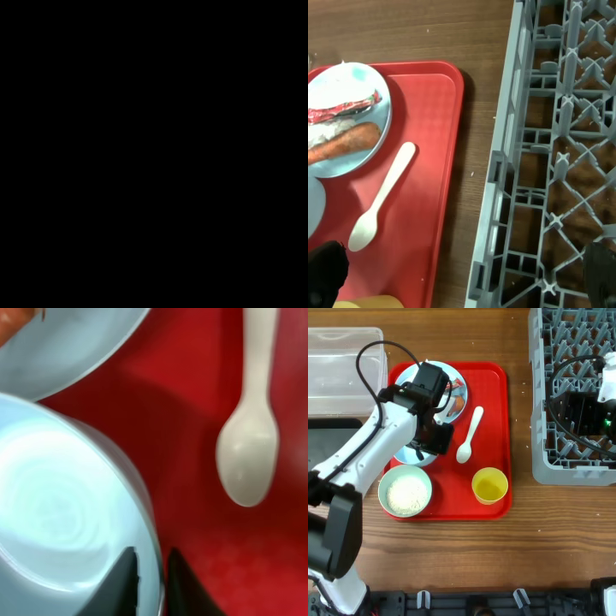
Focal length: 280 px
Measured from the fingertips, the light-blue plate at <382, 113> is 337 millimeters away.
Measured at the fingertips, my distance to the red-and-white wrapper at <333, 111> is 365 millimeters.
